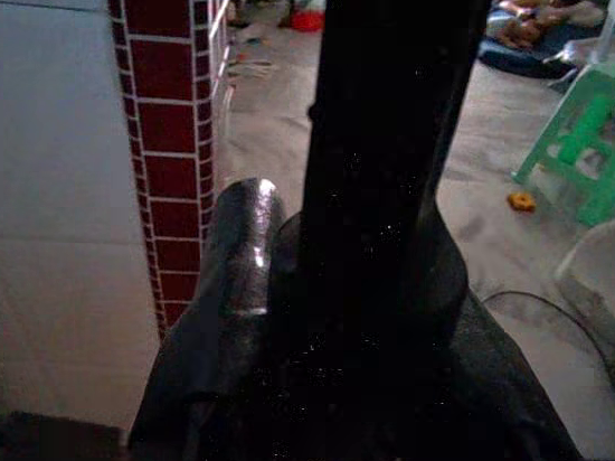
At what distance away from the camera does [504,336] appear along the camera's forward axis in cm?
6.6

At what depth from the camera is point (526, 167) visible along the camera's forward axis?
1538 millimetres

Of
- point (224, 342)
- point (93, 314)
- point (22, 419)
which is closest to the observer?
point (224, 342)

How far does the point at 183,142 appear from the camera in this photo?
1.274ft

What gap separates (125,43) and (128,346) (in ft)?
1.27

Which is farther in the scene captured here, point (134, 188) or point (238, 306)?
point (134, 188)

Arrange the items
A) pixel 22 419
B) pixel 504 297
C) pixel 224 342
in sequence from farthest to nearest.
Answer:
pixel 504 297 > pixel 22 419 > pixel 224 342

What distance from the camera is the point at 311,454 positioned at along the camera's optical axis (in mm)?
72

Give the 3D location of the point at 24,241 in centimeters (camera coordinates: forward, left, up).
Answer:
(46.5, 29.5, -1.1)

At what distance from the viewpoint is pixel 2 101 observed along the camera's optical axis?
364 millimetres

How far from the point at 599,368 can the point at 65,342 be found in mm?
1062

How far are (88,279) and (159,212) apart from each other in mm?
138

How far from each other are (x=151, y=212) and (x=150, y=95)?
0.12 m

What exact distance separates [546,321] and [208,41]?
41.88 inches

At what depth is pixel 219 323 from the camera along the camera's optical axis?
61 mm

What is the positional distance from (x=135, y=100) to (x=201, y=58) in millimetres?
65

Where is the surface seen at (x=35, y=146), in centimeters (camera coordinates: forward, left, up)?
(39.1, 23.9, 7.4)

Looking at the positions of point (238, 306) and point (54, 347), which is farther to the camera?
point (54, 347)

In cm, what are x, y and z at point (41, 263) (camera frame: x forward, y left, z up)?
(48.7, 28.9, -3.6)

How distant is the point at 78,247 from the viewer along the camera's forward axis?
1.538 feet

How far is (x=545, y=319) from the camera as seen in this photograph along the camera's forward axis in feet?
3.65

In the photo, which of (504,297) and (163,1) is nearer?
(163,1)

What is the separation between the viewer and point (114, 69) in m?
0.34
